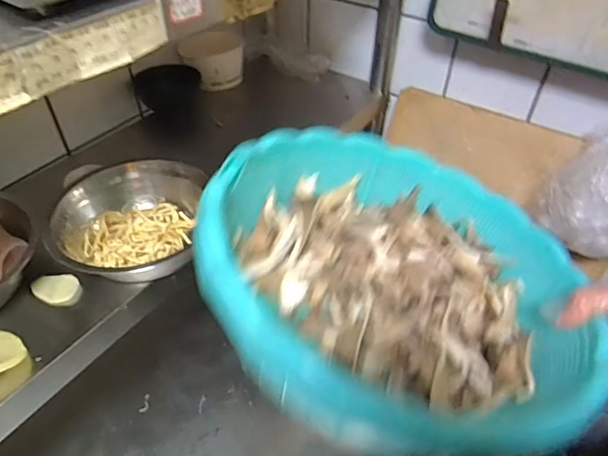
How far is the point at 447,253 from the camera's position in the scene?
0.450 metres

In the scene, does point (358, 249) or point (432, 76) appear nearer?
point (358, 249)

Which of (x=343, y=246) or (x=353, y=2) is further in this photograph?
(x=353, y=2)

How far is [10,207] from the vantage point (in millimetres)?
505

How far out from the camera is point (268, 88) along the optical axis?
899 mm

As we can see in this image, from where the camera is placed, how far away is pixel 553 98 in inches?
28.39

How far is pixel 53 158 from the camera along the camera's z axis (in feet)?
2.361

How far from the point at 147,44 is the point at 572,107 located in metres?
0.636

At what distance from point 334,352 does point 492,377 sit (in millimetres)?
125

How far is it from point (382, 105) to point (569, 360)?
25.27 inches

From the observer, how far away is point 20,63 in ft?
0.998

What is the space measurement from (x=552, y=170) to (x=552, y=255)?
407 mm

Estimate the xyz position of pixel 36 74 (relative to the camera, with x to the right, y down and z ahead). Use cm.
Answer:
(-18.5, -10.6, 31.6)

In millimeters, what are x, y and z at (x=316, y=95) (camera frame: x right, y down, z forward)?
(24, -248, 850)

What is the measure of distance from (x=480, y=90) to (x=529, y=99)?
0.271 ft

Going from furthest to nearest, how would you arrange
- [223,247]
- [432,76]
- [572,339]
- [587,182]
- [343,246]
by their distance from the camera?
[432,76] → [587,182] → [343,246] → [572,339] → [223,247]

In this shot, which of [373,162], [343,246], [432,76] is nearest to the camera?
[343,246]

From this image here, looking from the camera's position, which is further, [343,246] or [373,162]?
[373,162]

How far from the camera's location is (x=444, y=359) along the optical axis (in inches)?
14.11

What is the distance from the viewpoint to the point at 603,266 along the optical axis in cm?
76.0

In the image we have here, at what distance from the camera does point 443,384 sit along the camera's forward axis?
1.153ft

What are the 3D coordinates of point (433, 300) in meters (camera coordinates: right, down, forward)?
(0.119, 0.066, 0.420)

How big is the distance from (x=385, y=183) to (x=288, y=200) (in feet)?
0.384
